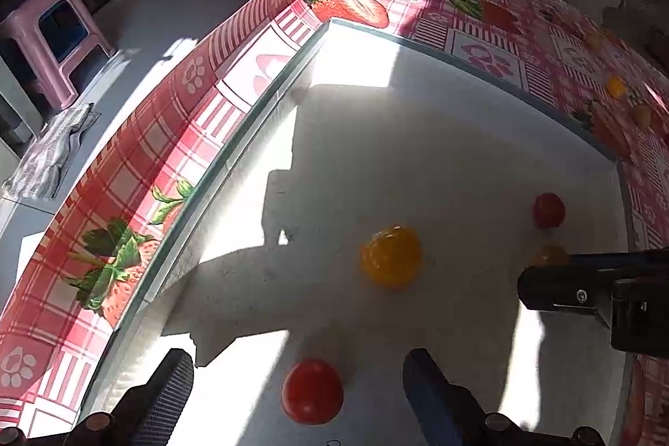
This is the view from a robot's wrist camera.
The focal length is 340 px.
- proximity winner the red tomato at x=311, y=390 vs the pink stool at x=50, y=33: red tomato
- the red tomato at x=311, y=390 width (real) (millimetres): 22
